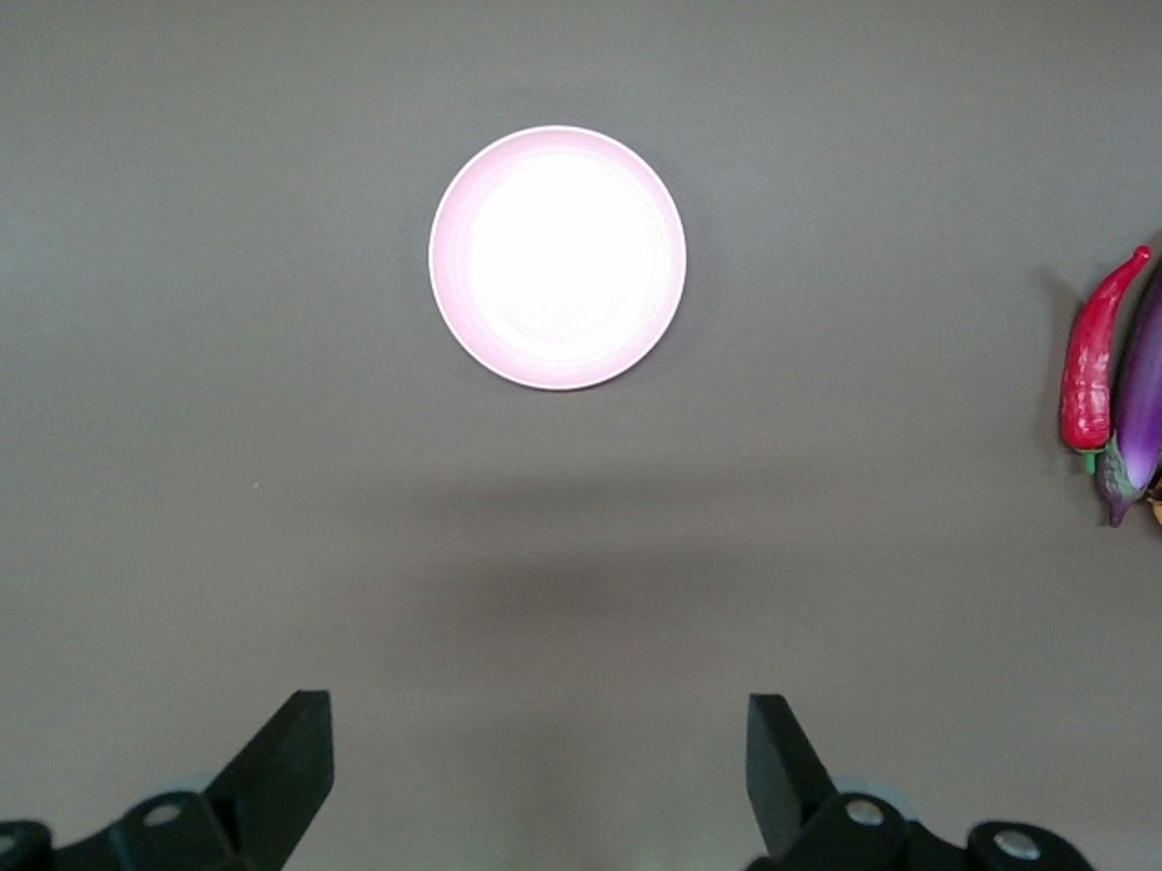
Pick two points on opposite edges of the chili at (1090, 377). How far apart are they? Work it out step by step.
Real size ≈ 14.2 cm
Opposite edges: (1074, 449), (1117, 267)
Size in the image = √((1117 − 1074)² + (449 − 267)²) = 187 px
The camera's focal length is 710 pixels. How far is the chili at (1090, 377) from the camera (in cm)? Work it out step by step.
Distance from the camera = focal length × real size / size in the image = 710 × 14.2 / 187 = 53.9 cm
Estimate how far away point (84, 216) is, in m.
0.567
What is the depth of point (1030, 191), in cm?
55.1
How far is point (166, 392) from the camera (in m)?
0.590
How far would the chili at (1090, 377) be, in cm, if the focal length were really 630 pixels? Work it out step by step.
Distance from the camera = focal length × real size / size in the image = 630 × 14.2 / 187 = 47.8 cm
